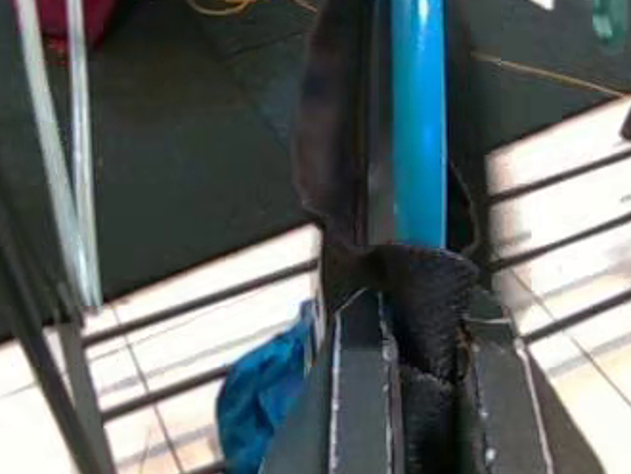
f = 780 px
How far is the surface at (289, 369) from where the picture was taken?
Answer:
approximately 85.8 centimeters
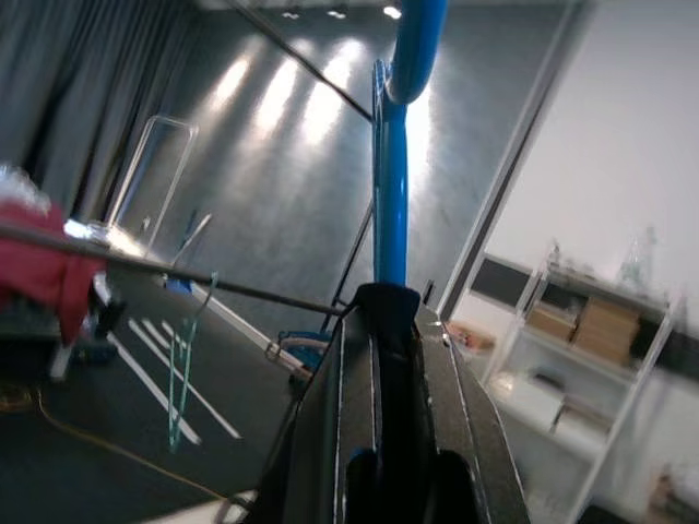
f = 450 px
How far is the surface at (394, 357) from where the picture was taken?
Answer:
approximately 8.5 centimeters
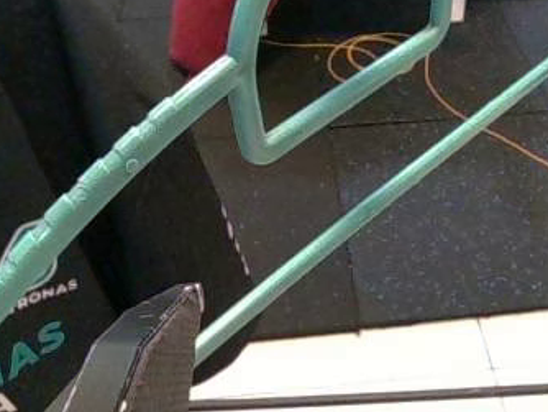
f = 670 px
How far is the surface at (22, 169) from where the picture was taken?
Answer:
approximately 33.8 centimeters
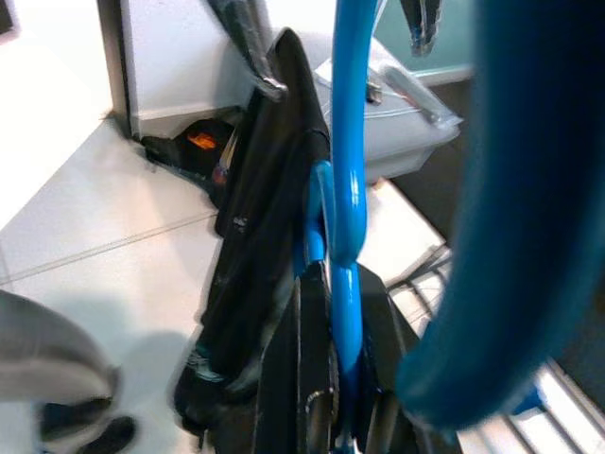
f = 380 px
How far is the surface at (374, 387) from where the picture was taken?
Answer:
approximately 6.6 centimeters
